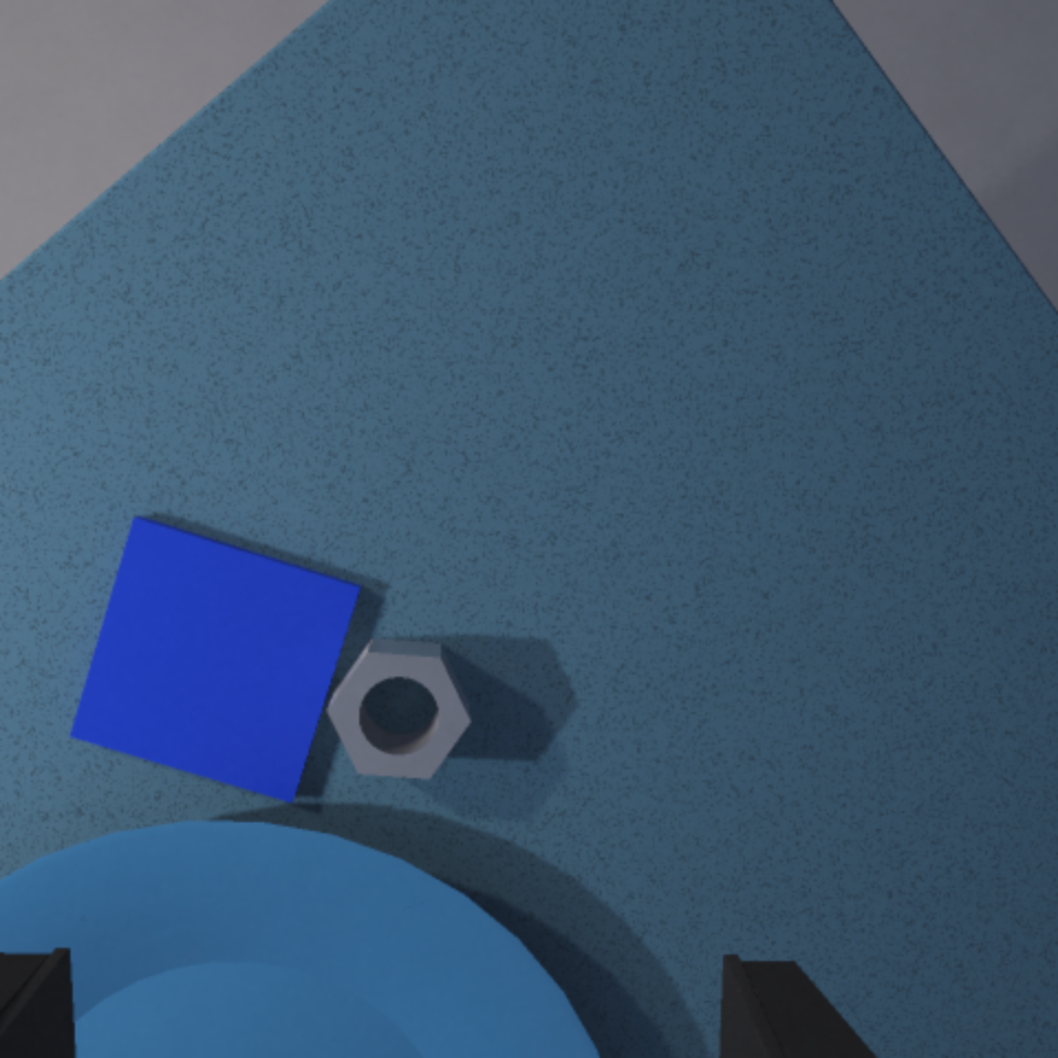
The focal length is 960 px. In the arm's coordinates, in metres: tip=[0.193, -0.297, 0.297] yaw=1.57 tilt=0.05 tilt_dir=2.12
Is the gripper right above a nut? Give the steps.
Nut: at (382, 743)
Spot straight below the gripper: (426, 634)
Error right in the image ≈ -0.014 m
Error up in the image ≈ -0.032 m
Image right, in the arm's axes = (cos(yaw), sin(yaw)) = (cos(1.57), sin(1.57)) = (0.001, 1.000)
Image up, in the arm's axes = (-sin(yaw), cos(yaw)) = (-1.000, 0.001)
Move = error right * image right + error up * image up = -0.014 * (0.001, 1.000) + (-0.032) * (-1.000, 0.001) = (0.032, -0.014) m
New position = tip + move = (0.193, -0.297) + (0.032, -0.014) = (0.225, -0.311) m
Distance to move = sqrt(0.032^2 + (-0.014)^2) = 0.035 m
Lined up (within 0.02 m)? 0.035 >= 0.02, so no
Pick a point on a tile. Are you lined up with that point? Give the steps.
Tile: at (214, 660)
Spot straight below the gripper: (426, 634)
Error right in the image ≈ -0.067 m
Error up in the image ≈ -0.007 m
Image right, in the arm's axes = (cos(yaw), sin(yaw)) = (cos(1.57), sin(1.57)) = (0.001, 1.000)
Image up, in the arm's axes = (-sin(yaw), cos(yaw)) = (-1.000, 0.001)
Move = error right * image right + error up * image up = -0.067 * (0.001, 1.000) + (-0.007) * (-1.000, 0.001) = (0.007, -0.067) m
New position = tip + move = (0.193, -0.297) + (0.007, -0.067) = (0.200, -0.364) m
Distance to move = sqrt(0.007^2 + (-0.067)^2) = 0.067 m
Lined up (within 0.02 m)? 0.067 >= 0.02, so no
